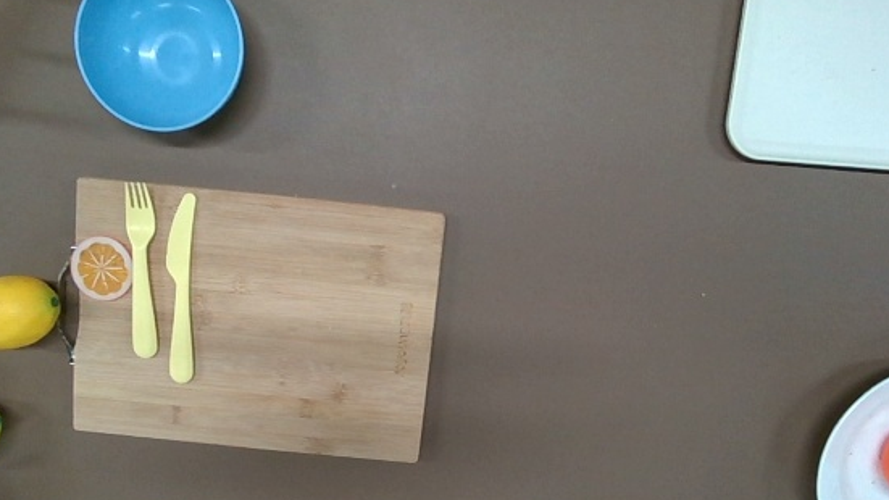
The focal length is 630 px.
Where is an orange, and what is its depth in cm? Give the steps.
Pixel: (100, 263)
Endpoints: (101, 236), (101, 299)
Apparent size = 299 − 236 = 63 px
Real size ≈ 5.7 cm
Depth = focal length × real size / apparent size = 630 × 5.7 / 63 = 57.0 cm
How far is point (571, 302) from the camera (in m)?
0.585
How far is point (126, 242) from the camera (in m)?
0.557
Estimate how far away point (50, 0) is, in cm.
53.8
